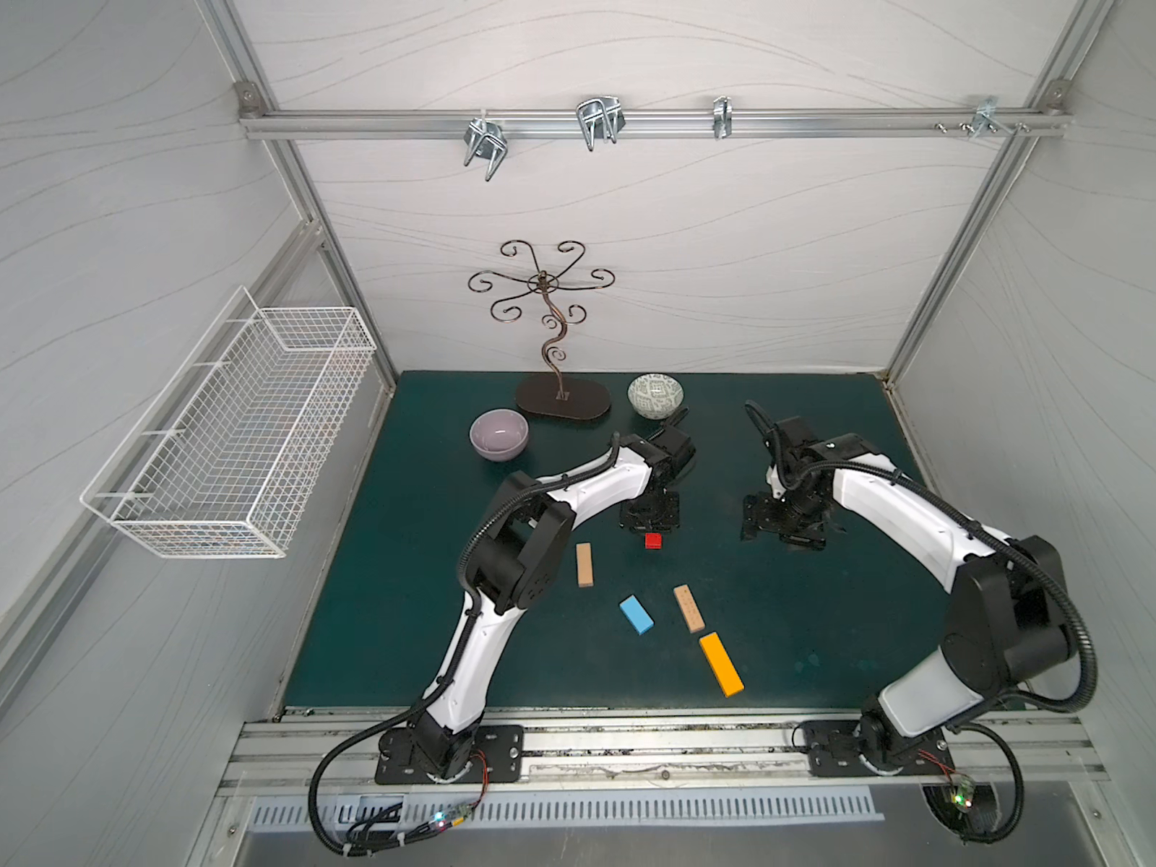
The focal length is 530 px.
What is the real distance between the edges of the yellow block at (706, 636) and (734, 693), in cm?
9.0
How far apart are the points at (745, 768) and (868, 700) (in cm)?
20.0
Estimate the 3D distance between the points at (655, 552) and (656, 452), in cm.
27.6
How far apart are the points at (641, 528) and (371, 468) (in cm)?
59.1
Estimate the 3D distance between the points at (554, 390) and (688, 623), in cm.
56.4
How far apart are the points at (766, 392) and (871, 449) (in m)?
0.584
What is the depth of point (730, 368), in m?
1.248
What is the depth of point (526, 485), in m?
0.585
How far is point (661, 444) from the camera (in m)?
0.829
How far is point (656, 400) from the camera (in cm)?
118.1
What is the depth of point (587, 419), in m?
1.150
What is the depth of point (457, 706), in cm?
62.5
